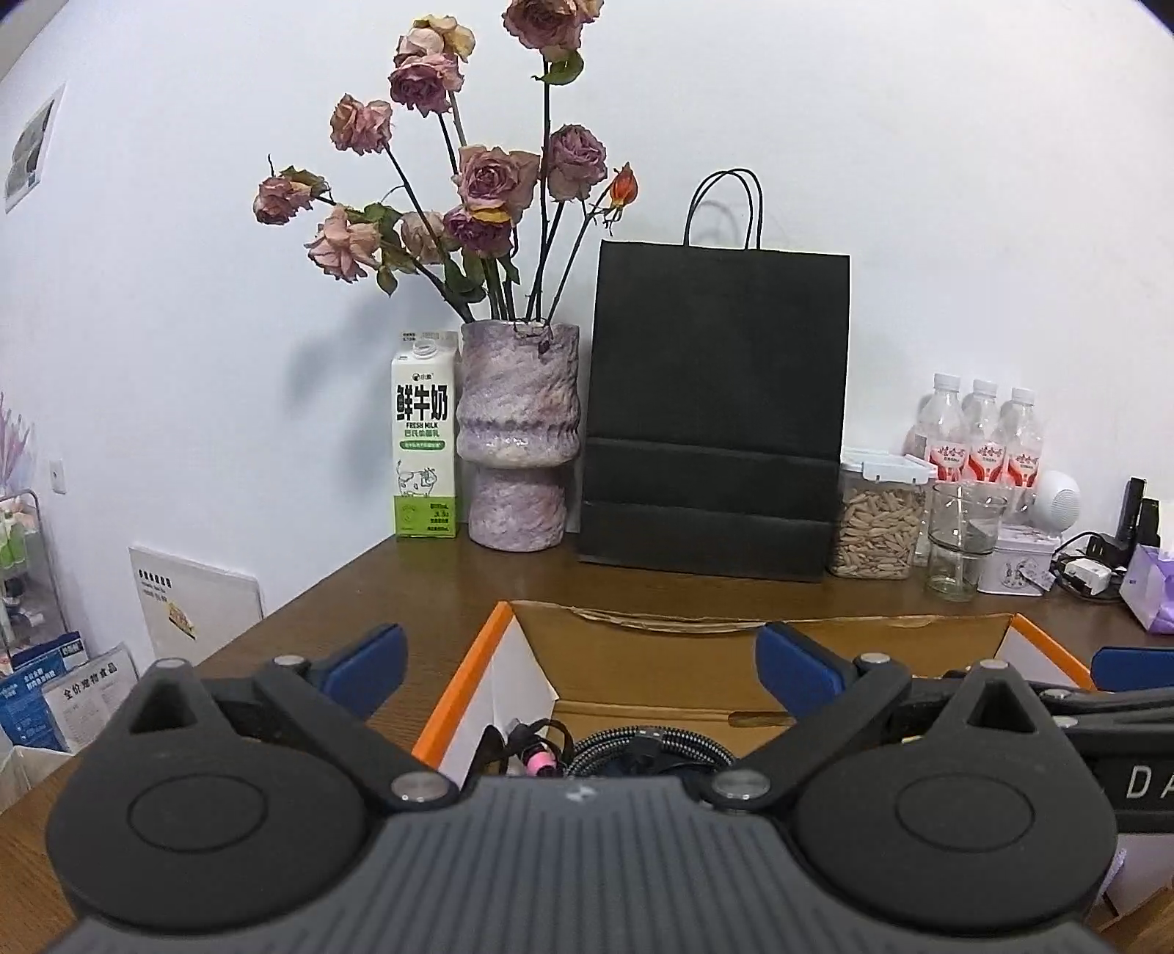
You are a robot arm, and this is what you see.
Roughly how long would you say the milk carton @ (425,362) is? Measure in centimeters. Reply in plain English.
The physical length of the milk carton @ (425,362) comes to roughly 23.7cm.
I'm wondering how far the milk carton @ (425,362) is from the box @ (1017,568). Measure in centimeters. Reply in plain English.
The straight-line distance between the box @ (1017,568) and the milk carton @ (425,362) is 71.1cm.
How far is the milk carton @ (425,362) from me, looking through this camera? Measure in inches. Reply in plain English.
From the viewpoint of this photo, the milk carton @ (425,362) is 23.0in away.
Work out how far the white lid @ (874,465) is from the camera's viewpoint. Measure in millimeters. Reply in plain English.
The white lid @ (874,465) sits 499mm from the camera.
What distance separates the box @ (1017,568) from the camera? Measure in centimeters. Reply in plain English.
Seen from the camera, the box @ (1017,568) lies at a depth of 46.7cm.
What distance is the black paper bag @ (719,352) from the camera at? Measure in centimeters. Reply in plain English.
The range from the camera to the black paper bag @ (719,352) is 51.5cm.
